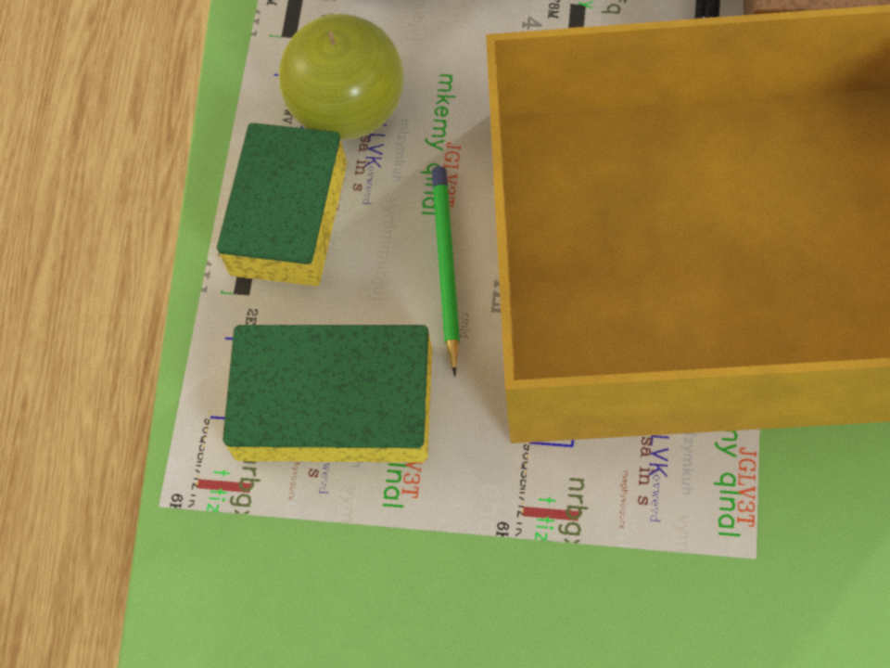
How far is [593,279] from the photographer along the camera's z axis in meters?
0.880

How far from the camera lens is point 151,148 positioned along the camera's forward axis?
1.839 metres

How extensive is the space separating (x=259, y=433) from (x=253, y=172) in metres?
0.169

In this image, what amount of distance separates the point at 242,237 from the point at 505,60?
191mm

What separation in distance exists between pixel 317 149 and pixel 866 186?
0.338 metres

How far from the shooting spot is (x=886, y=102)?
91.4 centimetres

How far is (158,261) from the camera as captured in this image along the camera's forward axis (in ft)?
5.817

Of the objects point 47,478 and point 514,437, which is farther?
point 47,478

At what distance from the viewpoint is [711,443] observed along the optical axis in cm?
83.6

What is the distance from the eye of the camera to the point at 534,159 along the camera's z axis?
917 mm

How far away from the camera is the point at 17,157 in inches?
72.81

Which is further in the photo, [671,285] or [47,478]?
[47,478]

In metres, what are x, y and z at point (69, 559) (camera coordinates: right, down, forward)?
(-0.421, 0.253, 1.628)

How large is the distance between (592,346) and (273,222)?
206 mm

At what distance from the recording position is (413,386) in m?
0.830

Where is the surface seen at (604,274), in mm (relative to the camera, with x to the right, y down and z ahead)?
(97, -36, 881)

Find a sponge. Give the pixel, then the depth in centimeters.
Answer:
[283, 204], 87.8 centimeters

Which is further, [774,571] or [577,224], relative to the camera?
[577,224]
